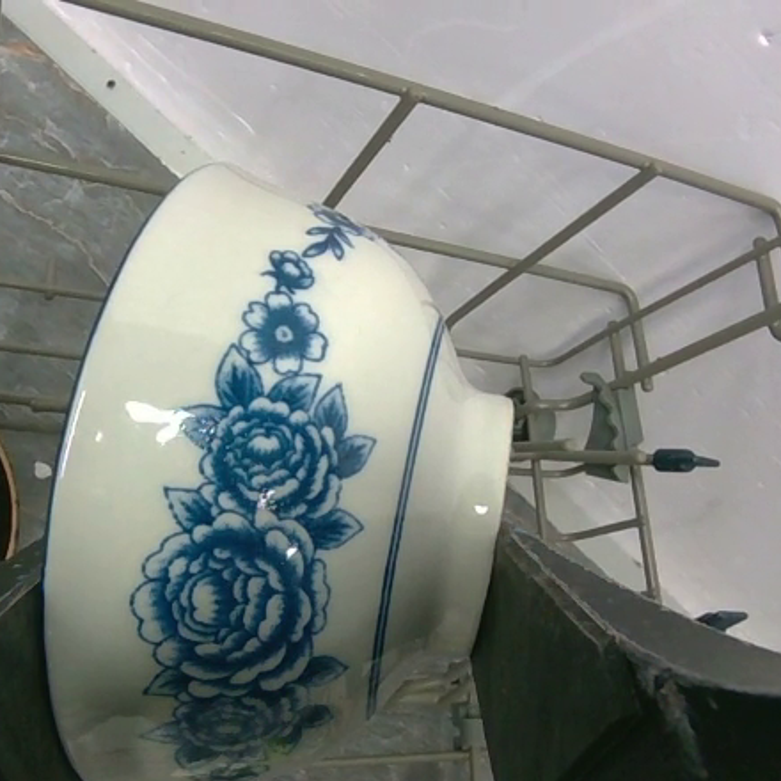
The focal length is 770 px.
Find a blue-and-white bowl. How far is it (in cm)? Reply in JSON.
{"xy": [276, 504], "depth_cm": 10.0}
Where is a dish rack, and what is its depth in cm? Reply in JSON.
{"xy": [611, 457], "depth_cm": 31.3}
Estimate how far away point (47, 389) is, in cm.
31.4
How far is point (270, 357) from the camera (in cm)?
10.2
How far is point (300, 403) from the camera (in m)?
0.102
